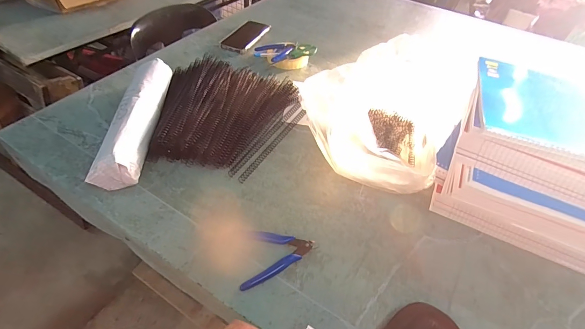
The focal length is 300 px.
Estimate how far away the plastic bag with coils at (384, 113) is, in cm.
57.3
